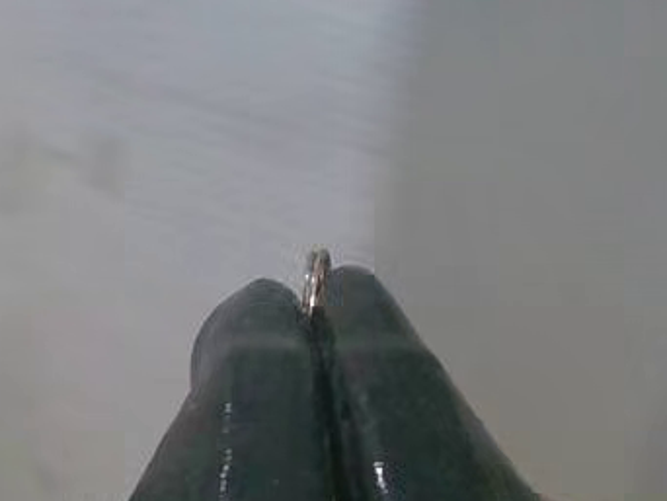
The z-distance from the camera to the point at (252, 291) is 91 millimetres.
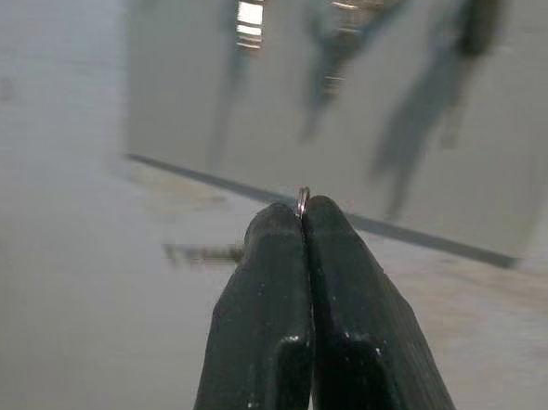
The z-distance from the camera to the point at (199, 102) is 253 millimetres.
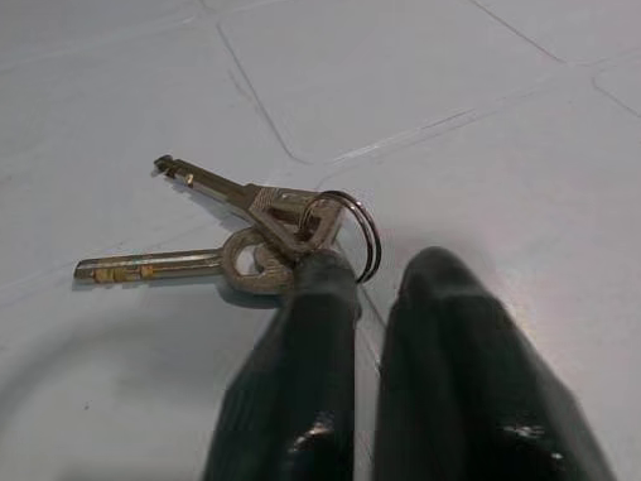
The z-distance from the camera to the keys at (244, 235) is 119 millimetres.
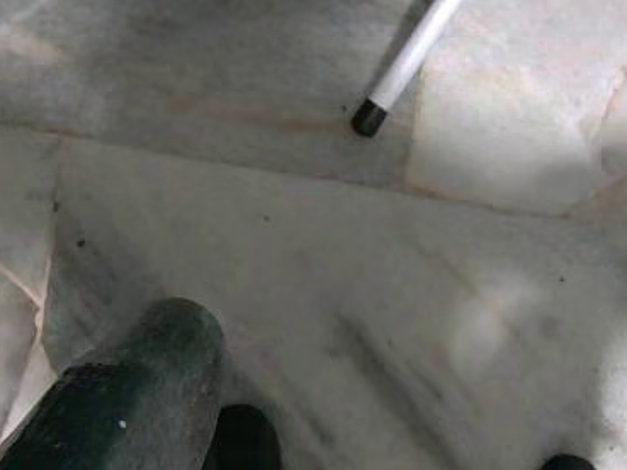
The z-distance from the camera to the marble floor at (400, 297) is 671 millimetres.
